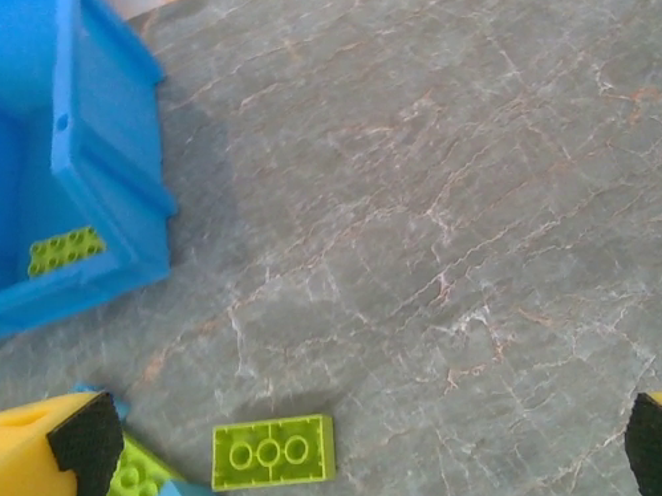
> How much up or down, in end-effector terms, separates the jaws' aim from the lime green studded plastic brick at pixel (283, 451) in centimeters?
down 16.0
> How much reach is still needed along the approach axis to get level with the lime green studded plastic brick at pixel (283, 451) in centimeters? Just the number.
12.7
> The lime green studded plastic brick at pixel (283, 451) is on the left or the right of the end effector?
left
